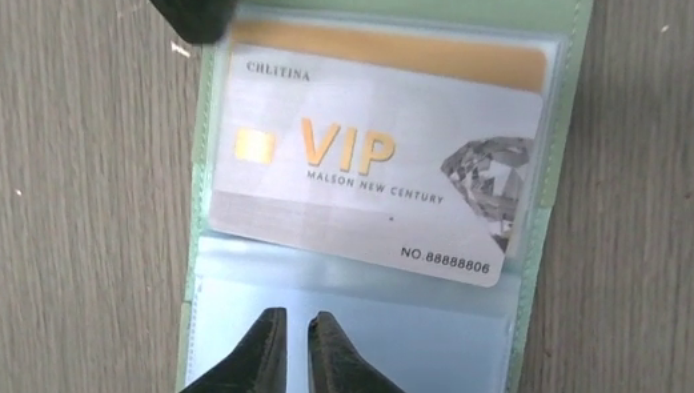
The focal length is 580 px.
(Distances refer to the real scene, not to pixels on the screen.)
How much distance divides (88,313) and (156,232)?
0.037 m

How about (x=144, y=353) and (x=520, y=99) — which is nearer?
(x=520, y=99)

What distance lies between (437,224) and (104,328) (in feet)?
0.370

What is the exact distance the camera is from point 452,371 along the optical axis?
0.167 meters

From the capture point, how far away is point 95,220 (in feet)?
0.592

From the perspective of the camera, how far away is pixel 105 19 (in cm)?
17.6

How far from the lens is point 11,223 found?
183mm

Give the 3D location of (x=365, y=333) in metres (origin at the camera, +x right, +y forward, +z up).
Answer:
(0.005, 0.167, -0.040)

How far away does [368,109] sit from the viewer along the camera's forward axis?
0.534 feet

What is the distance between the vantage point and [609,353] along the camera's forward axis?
6.69 inches

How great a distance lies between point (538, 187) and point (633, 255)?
0.035 meters

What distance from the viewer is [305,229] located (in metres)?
0.166

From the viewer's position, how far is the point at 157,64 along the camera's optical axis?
176 mm

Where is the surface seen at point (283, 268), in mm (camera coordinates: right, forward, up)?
(-19, 169, -21)

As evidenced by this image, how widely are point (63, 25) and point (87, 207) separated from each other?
56 mm

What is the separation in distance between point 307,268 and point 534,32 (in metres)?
0.090

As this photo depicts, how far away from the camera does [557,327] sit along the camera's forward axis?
17.1cm

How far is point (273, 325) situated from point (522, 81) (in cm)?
9.3

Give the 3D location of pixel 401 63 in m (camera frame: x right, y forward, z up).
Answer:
(0.014, 0.163, 0.036)
